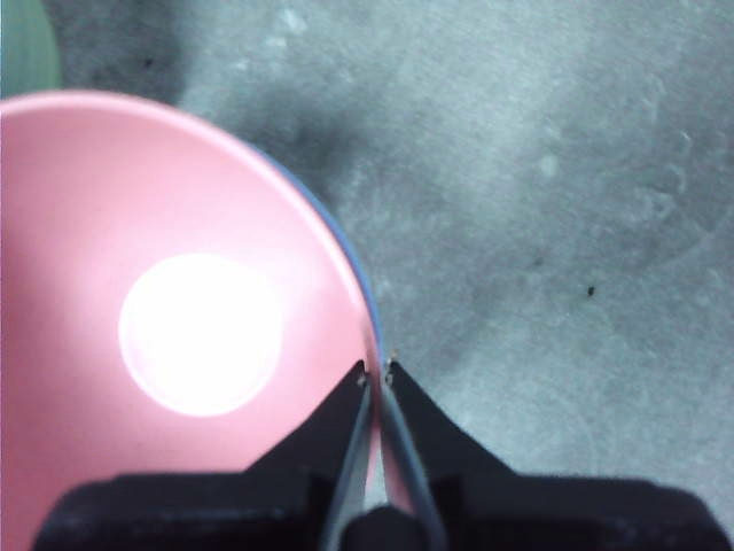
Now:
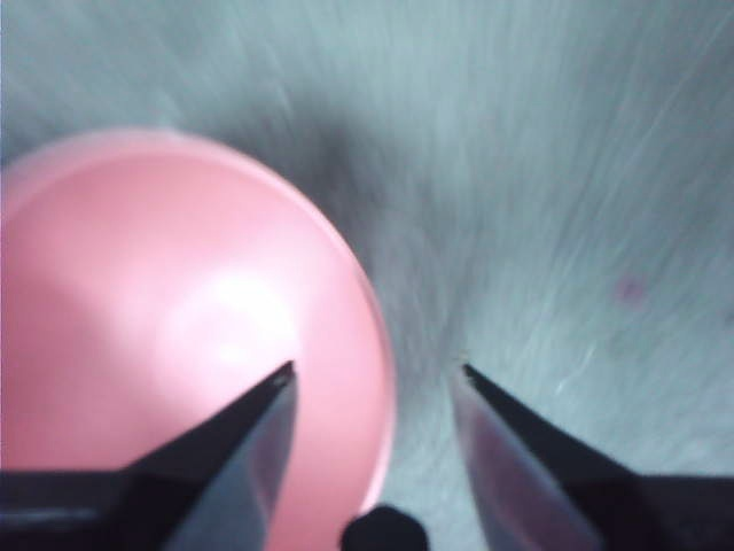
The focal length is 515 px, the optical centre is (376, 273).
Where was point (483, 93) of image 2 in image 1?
out of view
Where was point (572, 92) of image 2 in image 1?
out of view
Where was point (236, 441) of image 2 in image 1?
on the gripper
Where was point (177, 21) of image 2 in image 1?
[595, 41]
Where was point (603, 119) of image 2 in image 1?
out of view
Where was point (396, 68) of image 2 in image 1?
out of view
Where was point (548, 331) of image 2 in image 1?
out of view
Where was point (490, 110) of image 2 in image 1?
out of view
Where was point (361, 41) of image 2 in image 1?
out of view
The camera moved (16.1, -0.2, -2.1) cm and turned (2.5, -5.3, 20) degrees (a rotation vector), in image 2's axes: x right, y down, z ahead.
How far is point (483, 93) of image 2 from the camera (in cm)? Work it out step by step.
Same point in image 1: out of view, so can't triangulate
Depth ≈ 21.1 cm
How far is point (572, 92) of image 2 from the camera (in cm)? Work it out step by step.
Same point in image 1: out of view, so can't triangulate
Depth ≈ 20.5 cm
